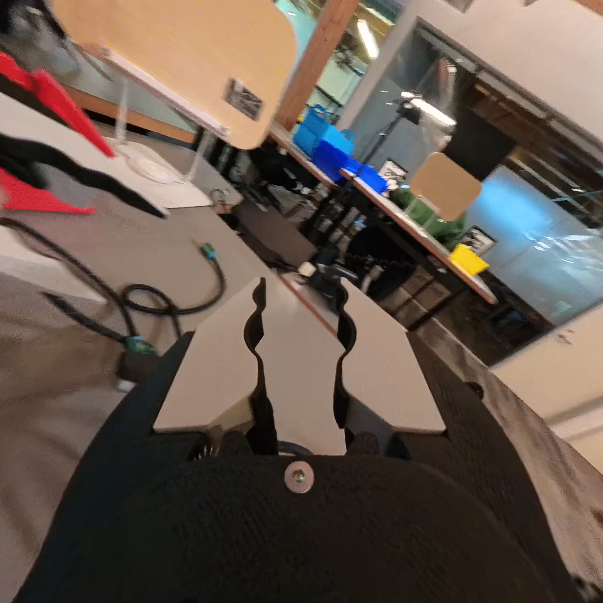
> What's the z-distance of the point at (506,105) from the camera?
2.87 m, roughly.
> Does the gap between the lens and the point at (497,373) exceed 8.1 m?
no
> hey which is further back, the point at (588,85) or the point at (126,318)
The point at (588,85) is farther.
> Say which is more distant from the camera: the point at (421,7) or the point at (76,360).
The farther one is the point at (421,7).
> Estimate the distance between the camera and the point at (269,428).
Roughly 0.31 m from the viewpoint.
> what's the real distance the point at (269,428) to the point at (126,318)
Close to 0.21 m.
